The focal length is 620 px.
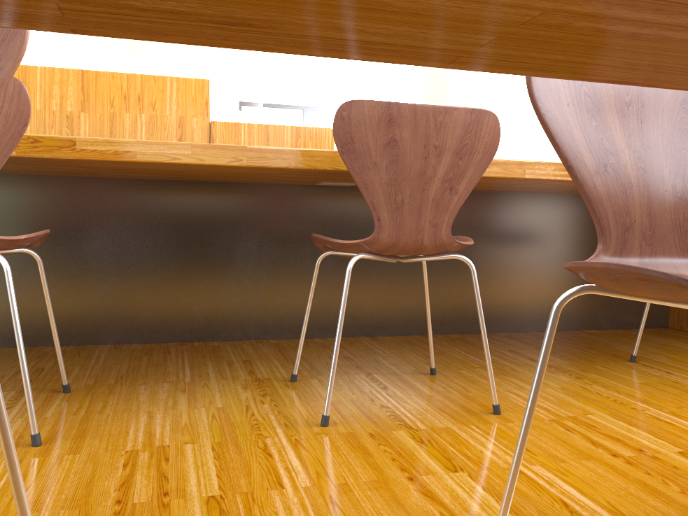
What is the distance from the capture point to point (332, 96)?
7049mm

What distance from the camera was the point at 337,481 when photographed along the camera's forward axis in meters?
1.05

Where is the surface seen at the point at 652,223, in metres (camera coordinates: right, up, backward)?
(0.41, 0.05, -0.84)

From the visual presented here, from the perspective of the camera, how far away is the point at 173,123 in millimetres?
2311

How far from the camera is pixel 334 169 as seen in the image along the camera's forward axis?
150 cm

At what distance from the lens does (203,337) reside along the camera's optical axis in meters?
2.16

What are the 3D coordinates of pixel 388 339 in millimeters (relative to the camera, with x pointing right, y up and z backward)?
(165, -299, -2291)

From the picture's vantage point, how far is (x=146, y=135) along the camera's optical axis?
90.1 inches

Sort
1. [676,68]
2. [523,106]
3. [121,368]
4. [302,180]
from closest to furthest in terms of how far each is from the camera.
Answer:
[676,68], [121,368], [302,180], [523,106]

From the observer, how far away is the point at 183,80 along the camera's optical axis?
231cm

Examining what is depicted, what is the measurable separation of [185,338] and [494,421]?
1.17 metres

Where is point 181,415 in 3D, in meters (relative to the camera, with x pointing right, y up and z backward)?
(-0.36, -0.35, -1.37)

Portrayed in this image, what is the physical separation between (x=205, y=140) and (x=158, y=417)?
1.28 m

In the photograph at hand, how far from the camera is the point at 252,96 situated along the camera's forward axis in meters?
6.81

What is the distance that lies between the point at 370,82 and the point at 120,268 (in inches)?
220

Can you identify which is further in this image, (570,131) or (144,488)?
(144,488)

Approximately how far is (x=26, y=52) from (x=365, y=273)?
3403mm

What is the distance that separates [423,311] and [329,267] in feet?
1.35

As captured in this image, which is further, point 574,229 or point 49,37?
point 49,37

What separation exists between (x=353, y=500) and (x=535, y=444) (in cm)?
45

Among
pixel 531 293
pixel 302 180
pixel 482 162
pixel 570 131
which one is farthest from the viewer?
pixel 531 293

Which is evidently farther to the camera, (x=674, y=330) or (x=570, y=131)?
(x=674, y=330)

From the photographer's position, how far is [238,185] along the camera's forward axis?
216 cm
